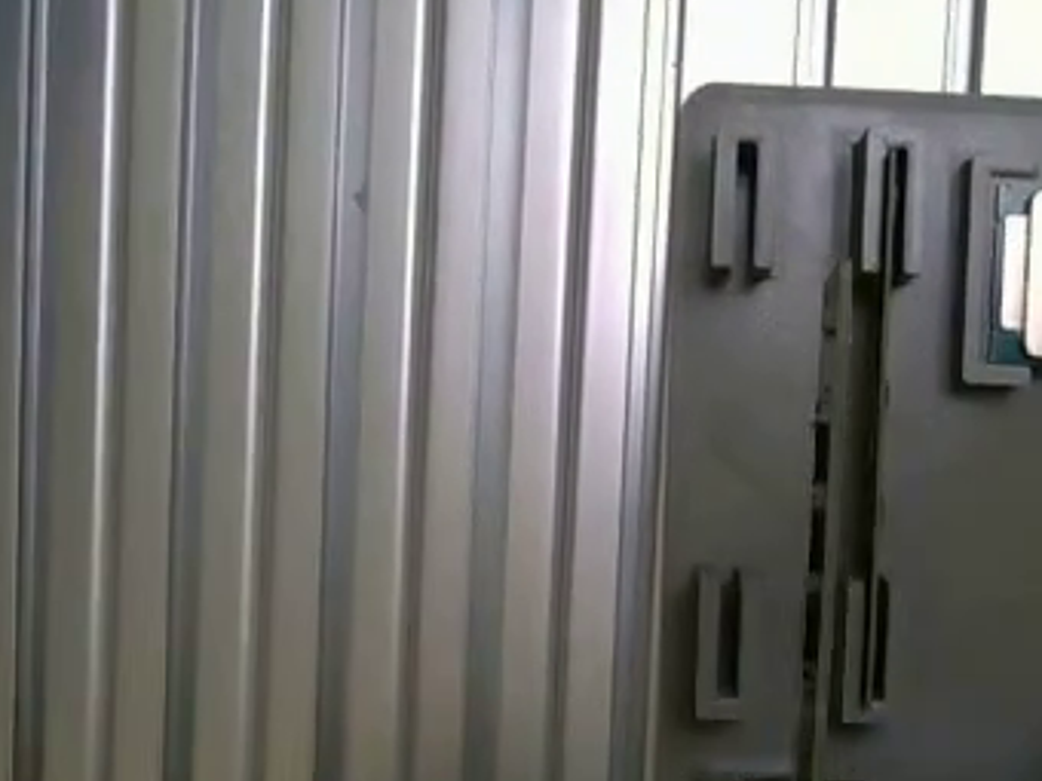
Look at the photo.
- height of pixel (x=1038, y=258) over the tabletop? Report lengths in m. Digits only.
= 0.017
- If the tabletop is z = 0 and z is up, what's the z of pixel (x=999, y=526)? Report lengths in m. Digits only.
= 0.000
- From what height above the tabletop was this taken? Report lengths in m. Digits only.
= 0.317
